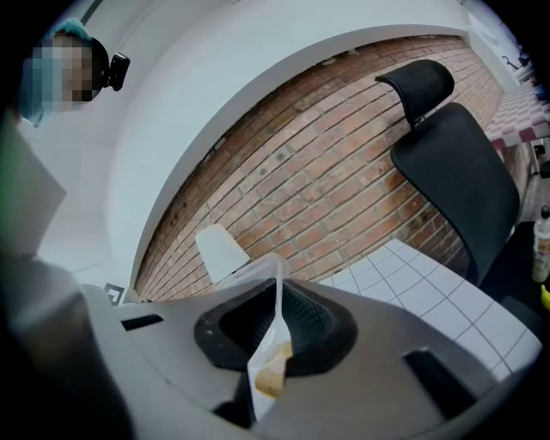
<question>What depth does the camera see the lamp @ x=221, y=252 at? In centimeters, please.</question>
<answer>The estimated depth of the lamp @ x=221, y=252 from the camera is 39.7 cm.</answer>
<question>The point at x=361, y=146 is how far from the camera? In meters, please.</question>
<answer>Along the camera's viewing axis, the point at x=361, y=146 is 0.365 m out.</answer>
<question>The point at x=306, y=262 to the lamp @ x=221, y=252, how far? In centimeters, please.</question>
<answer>Going straight from the point at x=306, y=262 to the lamp @ x=221, y=252 covers 30.3 cm.</answer>
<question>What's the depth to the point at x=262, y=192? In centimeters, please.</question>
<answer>The point at x=262, y=192 is at a depth of 48.2 cm.</answer>
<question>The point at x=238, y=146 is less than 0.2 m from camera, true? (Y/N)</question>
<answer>N</answer>
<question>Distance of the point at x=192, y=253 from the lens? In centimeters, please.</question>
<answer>The camera is separated from the point at x=192, y=253 by 64.4 cm.</answer>
